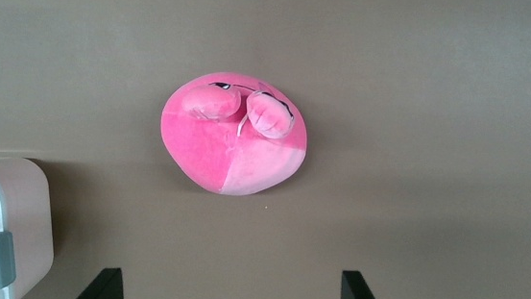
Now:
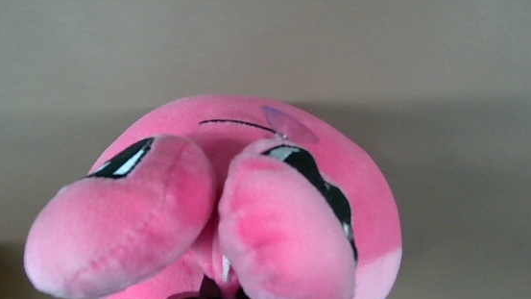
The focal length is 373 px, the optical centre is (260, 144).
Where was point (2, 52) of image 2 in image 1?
[81, 53]
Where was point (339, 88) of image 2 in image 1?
[262, 80]
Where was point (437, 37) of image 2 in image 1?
[313, 55]
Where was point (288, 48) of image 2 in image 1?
[236, 58]
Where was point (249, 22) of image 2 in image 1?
[216, 43]
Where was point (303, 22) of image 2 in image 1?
[244, 45]
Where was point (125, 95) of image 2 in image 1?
[147, 79]
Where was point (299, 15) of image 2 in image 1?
[242, 41]
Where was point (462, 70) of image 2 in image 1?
[327, 73]
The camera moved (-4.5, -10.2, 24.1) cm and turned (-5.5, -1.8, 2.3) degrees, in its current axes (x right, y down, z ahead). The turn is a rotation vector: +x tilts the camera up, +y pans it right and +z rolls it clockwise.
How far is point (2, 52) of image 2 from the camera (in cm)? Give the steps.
In image 1: (81, 53)
Lens distortion: small
Without the rotation = (81, 53) rotated by (5.5, 1.8, -2.3) degrees = (86, 23)
Shift in x = 86 − 2 = 84 px
Pixels from centre = 86 − 260 = -174 px
Depth = (focal length × move right − pixels from centre × move ahead) ÷ shift = (373 × (-4.5) − (-174) × 24.1) ÷ 84 = (-1678.5 − (-4193.4)) ÷ 84 = 2514.9 ÷ 84 = 29.9 cm
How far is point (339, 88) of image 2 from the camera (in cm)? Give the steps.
In image 1: (262, 80)
Lens distortion: small
Without the rotation = (262, 80) rotated by (5.5, 1.8, -2.3) degrees = (271, 42)
Shift in x = 271 − 339 = -68 px
Pixels from centre = 271 − 260 = 11 px
Depth = (focal length × move right − pixels from centre × move ahead) ÷ shift = (373 × (-4.5) − 11 × 24.1) ÷ (-68) = (-1678.5 − 265.1) ÷ (-68) = -1943.6 ÷ (-68) = 28.6 cm
